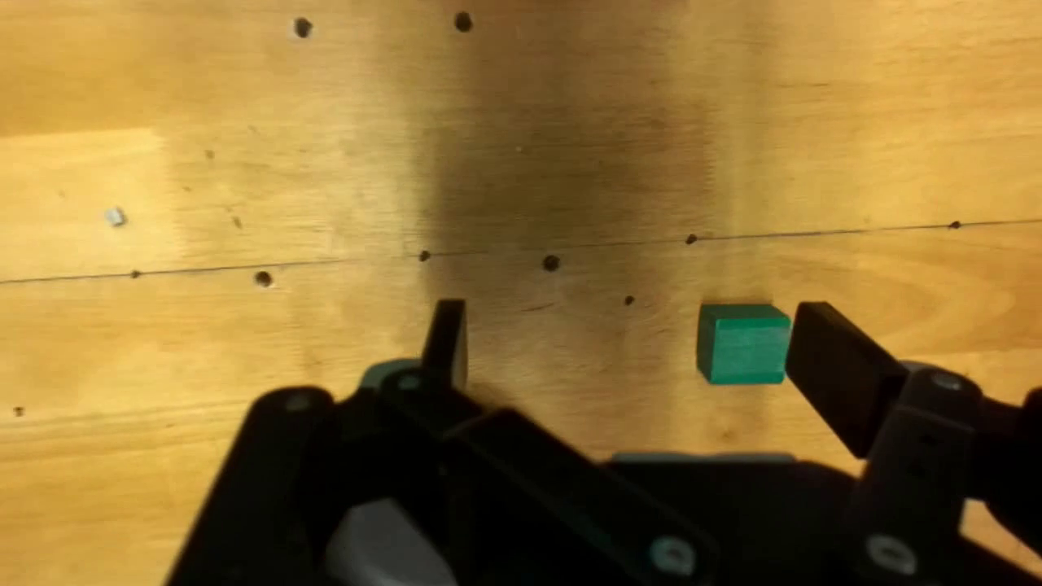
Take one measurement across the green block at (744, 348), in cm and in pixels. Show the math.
Physical size ~ 4.4 cm
Endpoints: (744, 303), (744, 384)
Apparent size = 384 - 303 = 81 px
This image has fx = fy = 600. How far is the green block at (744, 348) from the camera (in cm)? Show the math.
Distance from the camera = focal length * physical size / apparent size = 600 * 4.4 / 81 = 32.6 cm
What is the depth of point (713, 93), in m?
0.314
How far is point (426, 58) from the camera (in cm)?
31.1
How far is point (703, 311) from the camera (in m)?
0.335
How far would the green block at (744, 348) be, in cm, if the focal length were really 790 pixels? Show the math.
Distance from the camera = focal length * physical size / apparent size = 790 * 4.4 / 81 = 42.9 cm
